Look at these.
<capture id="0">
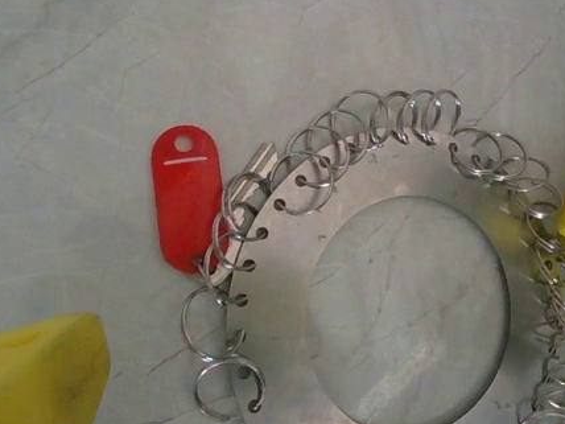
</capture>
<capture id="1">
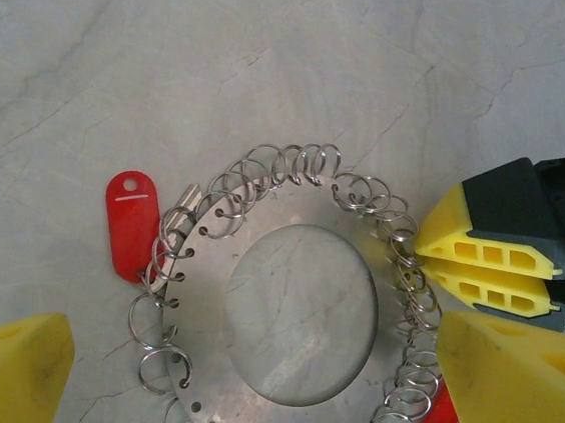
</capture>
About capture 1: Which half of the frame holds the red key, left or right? left
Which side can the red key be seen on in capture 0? left
